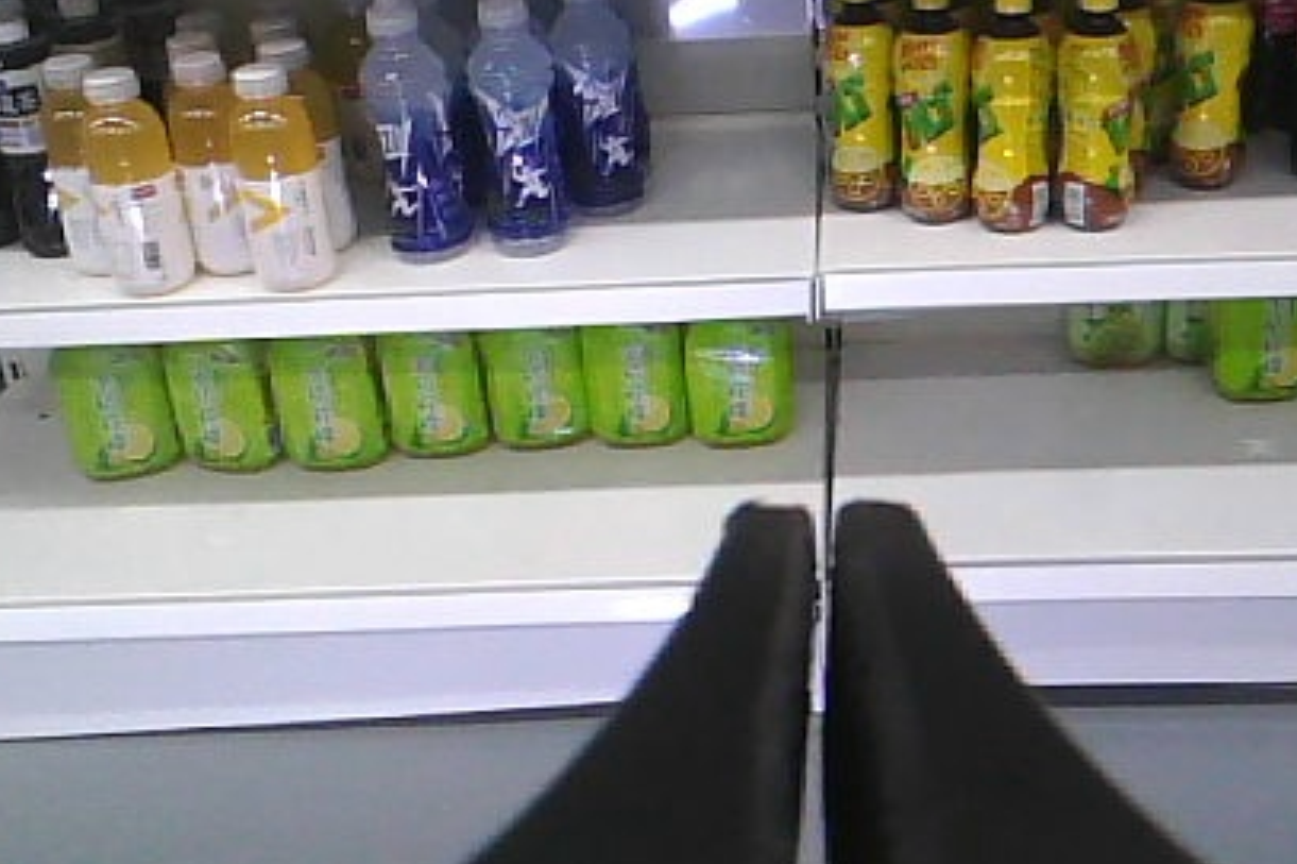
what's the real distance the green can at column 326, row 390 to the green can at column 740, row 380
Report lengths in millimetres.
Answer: about 387 mm
